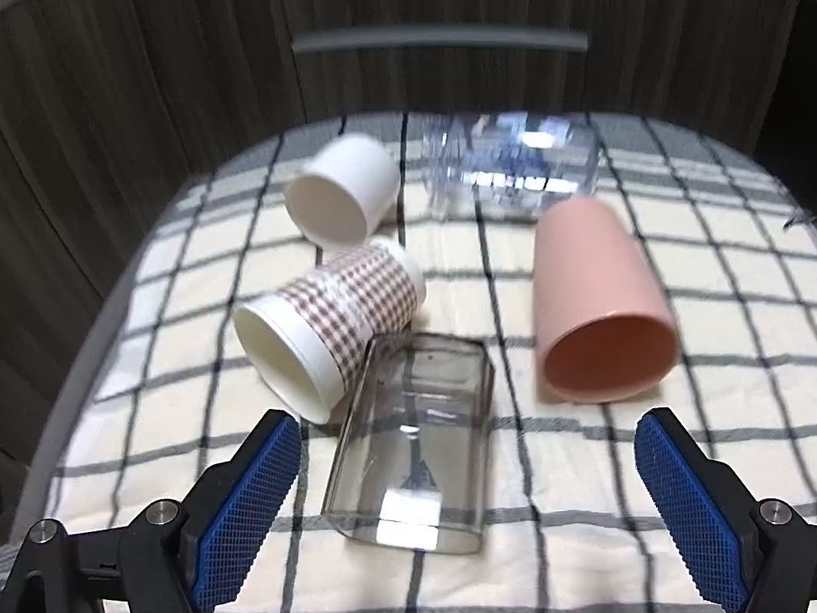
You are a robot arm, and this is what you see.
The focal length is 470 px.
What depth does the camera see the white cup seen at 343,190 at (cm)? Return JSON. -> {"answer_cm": 29}
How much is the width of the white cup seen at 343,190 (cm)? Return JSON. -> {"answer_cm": 8}
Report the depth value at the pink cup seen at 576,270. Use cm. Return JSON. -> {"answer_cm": 23}
